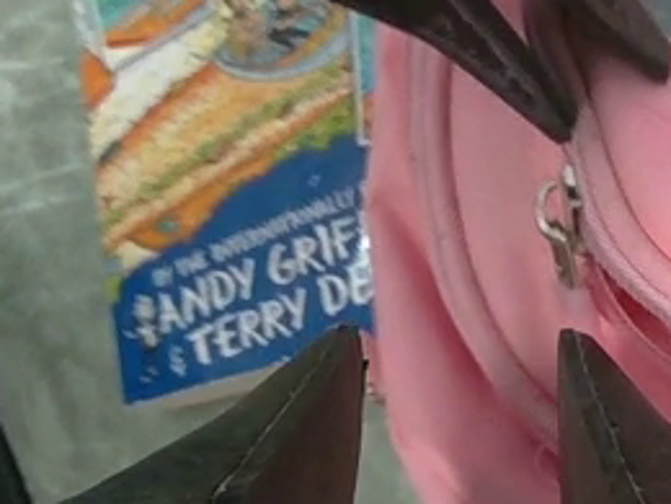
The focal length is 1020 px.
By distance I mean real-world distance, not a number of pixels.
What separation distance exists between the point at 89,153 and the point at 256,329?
102mm

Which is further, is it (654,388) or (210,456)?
(654,388)

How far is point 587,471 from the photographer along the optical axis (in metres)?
0.102

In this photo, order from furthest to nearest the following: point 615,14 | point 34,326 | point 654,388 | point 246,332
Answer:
point 34,326
point 246,332
point 654,388
point 615,14

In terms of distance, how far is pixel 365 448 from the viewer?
27.3 cm

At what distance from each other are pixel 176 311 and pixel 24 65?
122 millimetres

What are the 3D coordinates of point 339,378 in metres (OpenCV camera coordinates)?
(0.001, 0.016, 0.131)

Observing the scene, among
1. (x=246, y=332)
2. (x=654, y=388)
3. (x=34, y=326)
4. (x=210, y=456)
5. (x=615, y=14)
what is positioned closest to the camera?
(x=210, y=456)

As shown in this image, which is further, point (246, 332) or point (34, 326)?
point (34, 326)

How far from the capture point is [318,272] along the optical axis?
25.9cm

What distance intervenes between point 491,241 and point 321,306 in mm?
87

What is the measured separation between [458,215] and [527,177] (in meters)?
0.016

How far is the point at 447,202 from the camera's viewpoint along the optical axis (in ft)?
0.596

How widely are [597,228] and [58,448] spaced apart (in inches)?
8.79

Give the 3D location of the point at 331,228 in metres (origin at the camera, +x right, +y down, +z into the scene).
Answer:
(0.000, -0.006, 0.259)

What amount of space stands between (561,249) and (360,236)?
0.346 feet

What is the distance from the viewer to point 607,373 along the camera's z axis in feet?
0.401

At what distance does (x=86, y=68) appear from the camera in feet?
1.005

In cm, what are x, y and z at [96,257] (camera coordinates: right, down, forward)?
(-7.2, 0.1, 32.6)

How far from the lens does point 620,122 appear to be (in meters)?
0.146

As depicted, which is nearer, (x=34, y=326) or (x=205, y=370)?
(x=205, y=370)

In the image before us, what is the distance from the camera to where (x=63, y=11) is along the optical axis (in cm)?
34.6

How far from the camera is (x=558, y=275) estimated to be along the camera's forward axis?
0.162 m
